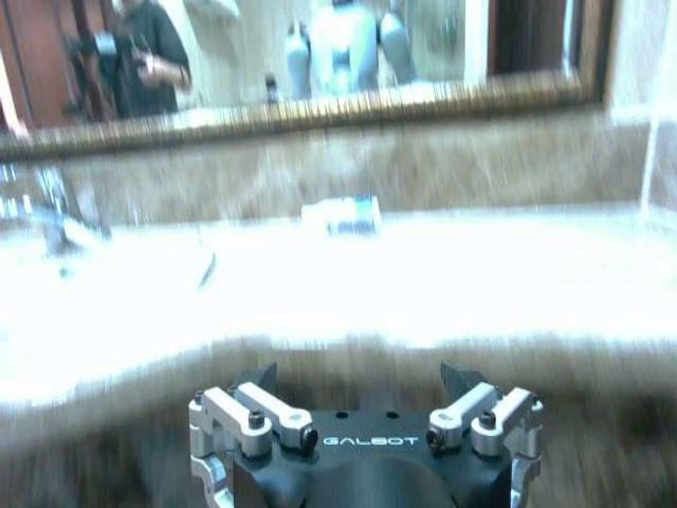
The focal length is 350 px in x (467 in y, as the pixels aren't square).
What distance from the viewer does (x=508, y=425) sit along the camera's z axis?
0.131 meters

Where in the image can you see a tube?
[339, 215]

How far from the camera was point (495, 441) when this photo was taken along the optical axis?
0.119 meters

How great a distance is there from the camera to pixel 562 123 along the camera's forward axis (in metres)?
0.548

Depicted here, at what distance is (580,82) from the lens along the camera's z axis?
0.535m
